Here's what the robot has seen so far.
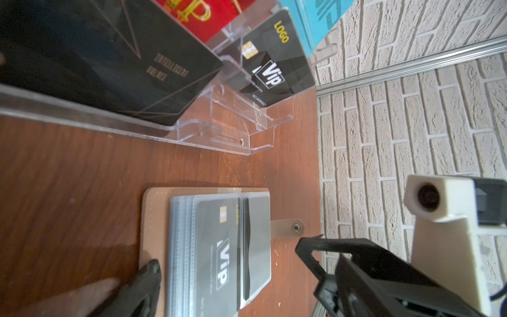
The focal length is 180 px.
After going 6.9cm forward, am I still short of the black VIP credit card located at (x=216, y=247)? no
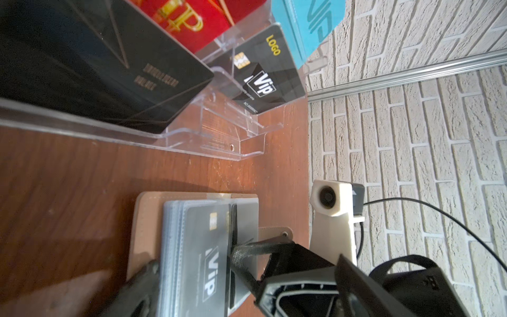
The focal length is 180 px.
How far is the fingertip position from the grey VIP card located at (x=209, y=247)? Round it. around 4cm
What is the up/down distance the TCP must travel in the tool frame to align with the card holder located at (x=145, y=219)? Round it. up: 2cm
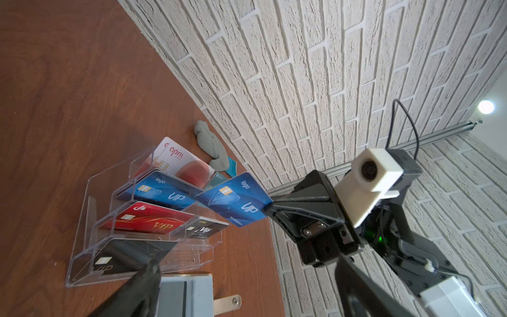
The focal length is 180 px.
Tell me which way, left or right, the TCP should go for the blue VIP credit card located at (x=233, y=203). left
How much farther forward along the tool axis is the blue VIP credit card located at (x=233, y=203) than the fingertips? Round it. around 8cm
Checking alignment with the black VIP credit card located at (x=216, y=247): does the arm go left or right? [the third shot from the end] left
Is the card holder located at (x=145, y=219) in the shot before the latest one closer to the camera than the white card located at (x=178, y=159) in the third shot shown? yes
